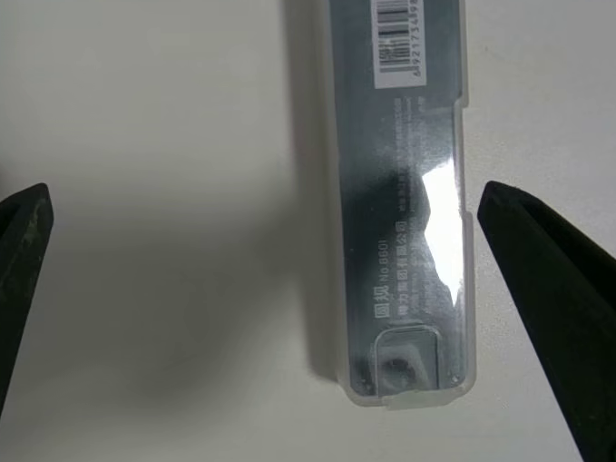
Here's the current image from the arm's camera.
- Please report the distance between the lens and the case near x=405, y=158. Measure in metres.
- The case near x=405, y=158 sits about 0.152 m away.
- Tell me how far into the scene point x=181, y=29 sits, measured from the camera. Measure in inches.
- Roughly 5.9 in.
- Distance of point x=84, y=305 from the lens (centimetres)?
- Its depth is about 16.2 cm.
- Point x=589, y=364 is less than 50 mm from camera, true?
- No.
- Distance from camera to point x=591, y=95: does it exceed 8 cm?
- Yes.
